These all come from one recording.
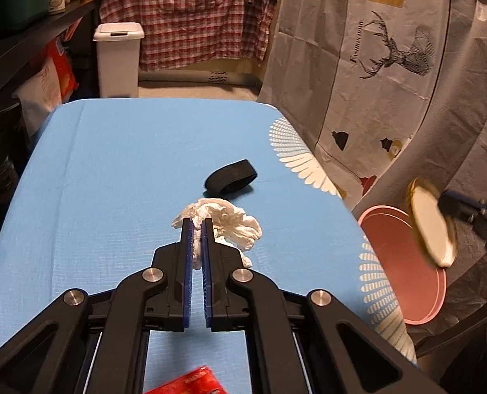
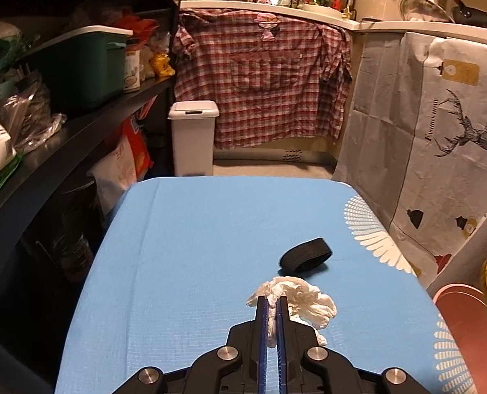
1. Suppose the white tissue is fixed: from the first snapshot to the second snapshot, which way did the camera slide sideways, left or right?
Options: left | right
left
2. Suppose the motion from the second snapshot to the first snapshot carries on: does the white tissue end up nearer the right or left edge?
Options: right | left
left
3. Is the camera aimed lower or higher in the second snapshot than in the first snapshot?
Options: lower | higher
higher
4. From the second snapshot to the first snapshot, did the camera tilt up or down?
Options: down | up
down
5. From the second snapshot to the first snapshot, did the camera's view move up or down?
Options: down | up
down
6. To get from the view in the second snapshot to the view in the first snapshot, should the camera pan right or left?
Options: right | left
right
